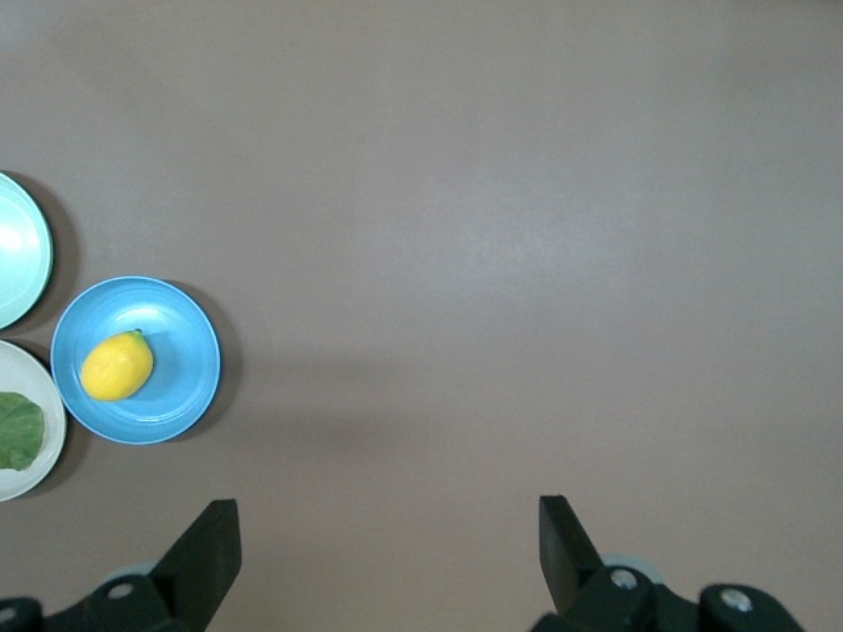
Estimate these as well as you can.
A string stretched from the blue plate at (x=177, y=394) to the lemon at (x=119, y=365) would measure 7.5 cm.
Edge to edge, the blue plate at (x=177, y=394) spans 20.1 cm.
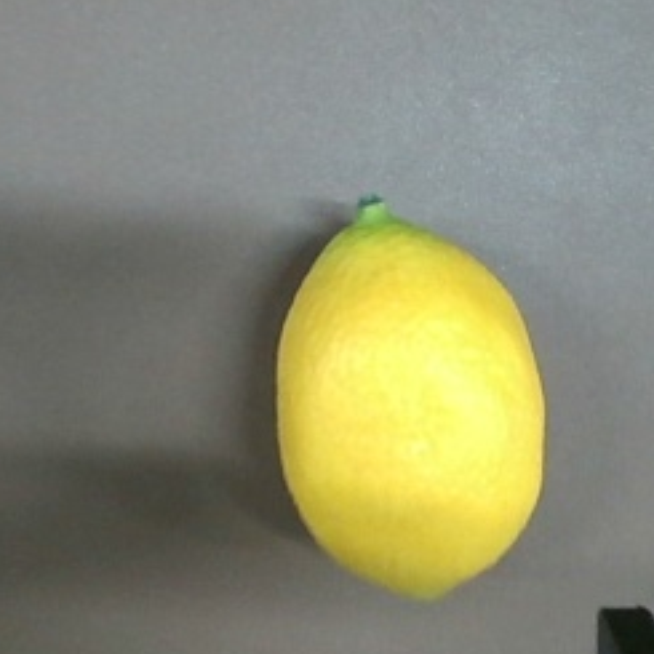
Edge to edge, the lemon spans 6.3 cm.
